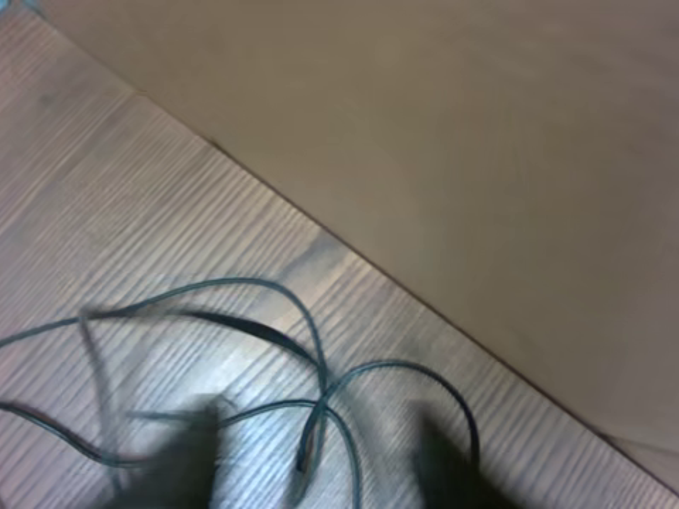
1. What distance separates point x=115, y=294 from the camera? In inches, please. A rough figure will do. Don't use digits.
Fourteen inches
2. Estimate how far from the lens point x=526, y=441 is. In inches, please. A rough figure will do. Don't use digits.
Thirteen inches
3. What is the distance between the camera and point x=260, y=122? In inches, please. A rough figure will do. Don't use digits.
Eleven inches
